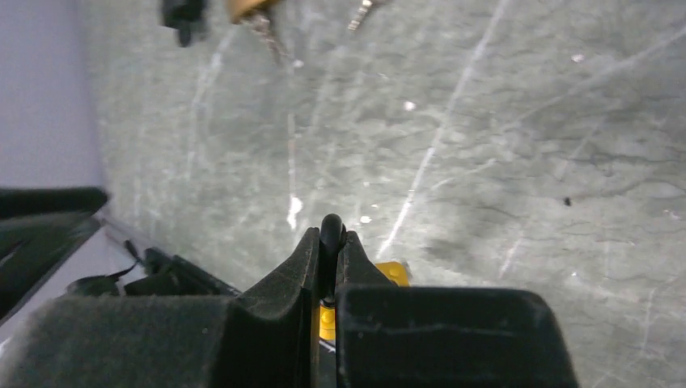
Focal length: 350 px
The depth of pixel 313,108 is 29.3cm.
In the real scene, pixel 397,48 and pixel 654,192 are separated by 16.5cm, point to point.
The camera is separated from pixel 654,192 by 16.7cm.
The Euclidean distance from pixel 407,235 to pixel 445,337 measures 23.2cm.
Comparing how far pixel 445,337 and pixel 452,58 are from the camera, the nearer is pixel 445,337.
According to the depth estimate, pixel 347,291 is 3.6cm from the camera.
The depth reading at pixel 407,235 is 26.0cm.
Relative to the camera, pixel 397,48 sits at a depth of 23.6cm.
